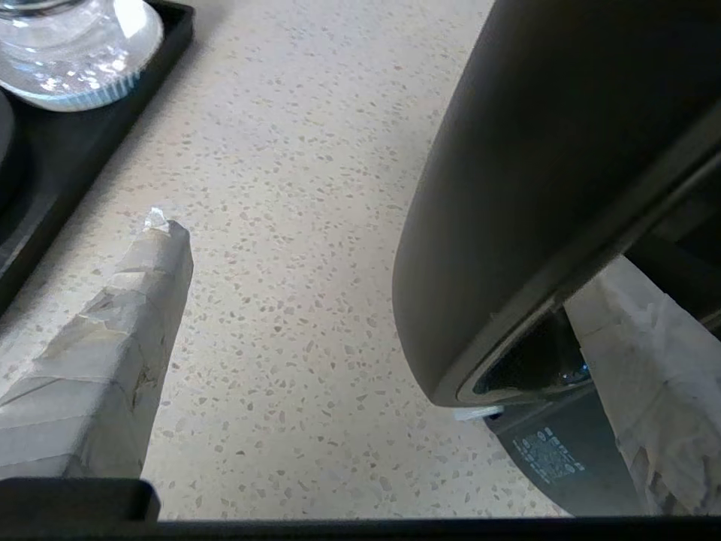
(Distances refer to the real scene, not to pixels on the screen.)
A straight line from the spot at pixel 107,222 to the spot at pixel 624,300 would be 0.226 m long.
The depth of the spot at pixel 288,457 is 0.182 m.
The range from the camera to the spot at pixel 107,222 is 0.232 m.
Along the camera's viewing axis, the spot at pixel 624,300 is 0.094 m out.
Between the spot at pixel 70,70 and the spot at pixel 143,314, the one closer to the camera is the spot at pixel 143,314.
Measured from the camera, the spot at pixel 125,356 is 0.075 m away.
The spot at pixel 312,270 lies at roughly 0.223 m from the camera.
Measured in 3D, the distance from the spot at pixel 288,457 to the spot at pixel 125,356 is 0.122 m.
